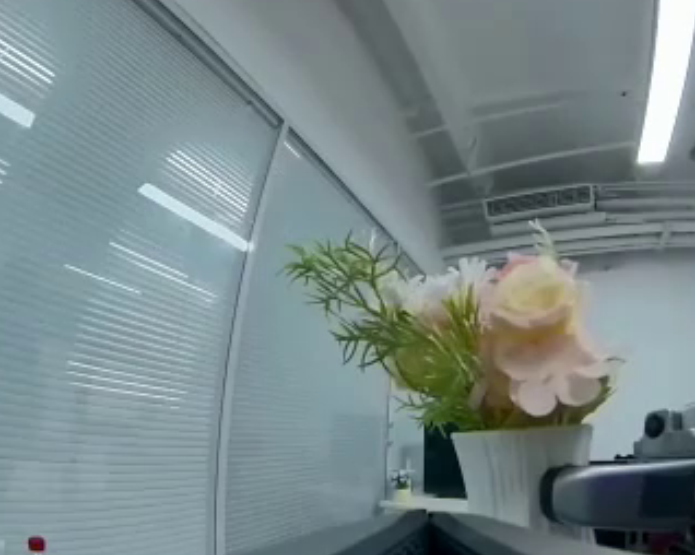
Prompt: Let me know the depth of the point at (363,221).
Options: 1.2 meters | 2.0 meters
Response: 2.0 meters

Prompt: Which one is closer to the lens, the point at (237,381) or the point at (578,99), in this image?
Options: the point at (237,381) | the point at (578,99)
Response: the point at (237,381)

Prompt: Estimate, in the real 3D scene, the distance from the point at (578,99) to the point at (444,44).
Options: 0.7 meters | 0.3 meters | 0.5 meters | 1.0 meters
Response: 1.0 meters

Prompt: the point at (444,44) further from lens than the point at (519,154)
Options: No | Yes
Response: No

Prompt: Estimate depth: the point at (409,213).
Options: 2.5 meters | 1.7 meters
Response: 2.5 meters

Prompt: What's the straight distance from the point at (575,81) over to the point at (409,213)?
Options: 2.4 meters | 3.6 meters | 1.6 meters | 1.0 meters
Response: 1.6 meters

